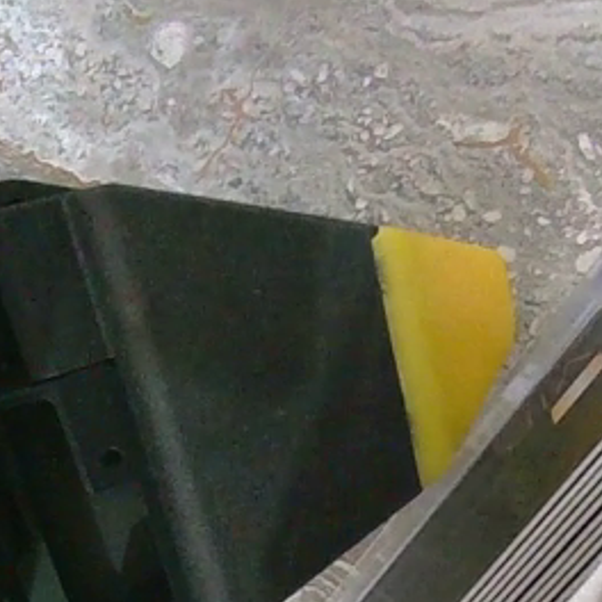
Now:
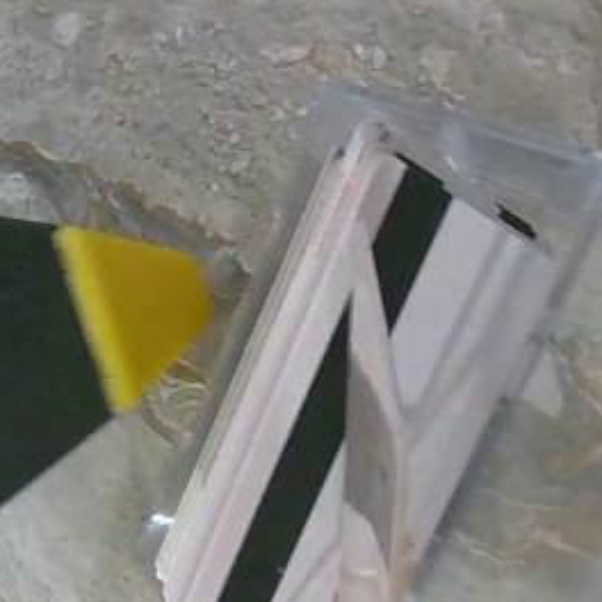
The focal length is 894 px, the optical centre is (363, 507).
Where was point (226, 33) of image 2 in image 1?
[390, 85]
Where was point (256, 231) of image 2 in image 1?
hidden
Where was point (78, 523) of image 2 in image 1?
out of view
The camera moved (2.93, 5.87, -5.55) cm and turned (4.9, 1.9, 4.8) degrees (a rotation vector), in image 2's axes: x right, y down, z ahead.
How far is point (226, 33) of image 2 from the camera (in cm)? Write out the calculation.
Same point in image 1: (390, 85)
Lens distortion: small
Without the rotation = (390, 85) rotated by (-4.9, -1.9, -4.8) degrees = (329, 175)
Shift in y = 175 − 33 = 142 px
Pixels from centre = 175 − 507 = -332 px
Depth = (focal length × move down − pixels from centre × move ahead) / shift = (894 × 5.87 − (-332) × (-5.55)) / 142 = (5247.78 − 1842.6) / 142 = 3405.18 / 142 = 24.0 cm
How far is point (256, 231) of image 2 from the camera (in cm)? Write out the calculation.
Same point in image 1: hidden, so can't triangulate
Estimated depth ≈ 22.9 cm
